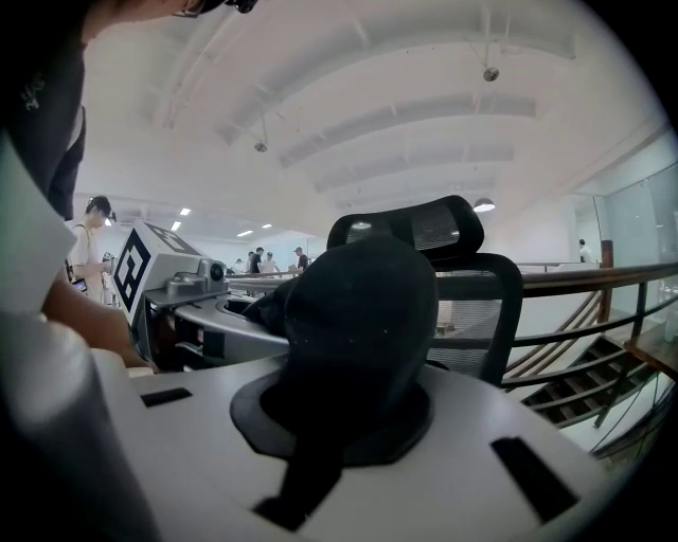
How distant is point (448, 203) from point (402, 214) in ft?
0.410

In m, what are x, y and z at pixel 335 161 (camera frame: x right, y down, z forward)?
(-0.111, -2.515, 3.323)

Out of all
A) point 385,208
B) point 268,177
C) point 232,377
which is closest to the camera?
point 232,377

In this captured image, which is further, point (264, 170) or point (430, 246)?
point (264, 170)

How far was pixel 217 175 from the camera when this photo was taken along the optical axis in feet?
8.128

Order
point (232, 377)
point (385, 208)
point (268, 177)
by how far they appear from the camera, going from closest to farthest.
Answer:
point (232, 377)
point (268, 177)
point (385, 208)

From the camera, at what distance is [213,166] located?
2319mm

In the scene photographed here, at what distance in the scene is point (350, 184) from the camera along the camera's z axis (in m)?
4.078

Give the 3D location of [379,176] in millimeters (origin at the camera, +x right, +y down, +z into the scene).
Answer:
(1015, -2376, 3696)

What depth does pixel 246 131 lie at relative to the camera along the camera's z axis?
2037 millimetres

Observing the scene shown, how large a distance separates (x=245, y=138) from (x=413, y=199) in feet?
14.980

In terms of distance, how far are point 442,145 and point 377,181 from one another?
71.27 inches

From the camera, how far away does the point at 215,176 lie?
8.084 ft

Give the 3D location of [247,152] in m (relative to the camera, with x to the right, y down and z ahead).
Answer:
(-1.896, -2.380, 2.579)

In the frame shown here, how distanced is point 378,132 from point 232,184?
10.447ft

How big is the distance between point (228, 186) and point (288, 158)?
1470 mm

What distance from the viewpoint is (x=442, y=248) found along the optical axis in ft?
1.020

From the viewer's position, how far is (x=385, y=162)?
10.702ft

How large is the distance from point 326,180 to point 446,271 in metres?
4.402

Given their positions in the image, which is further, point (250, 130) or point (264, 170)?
point (264, 170)

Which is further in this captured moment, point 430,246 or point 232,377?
point 430,246

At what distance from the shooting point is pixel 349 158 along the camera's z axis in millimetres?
3219

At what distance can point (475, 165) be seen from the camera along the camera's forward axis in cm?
274.4
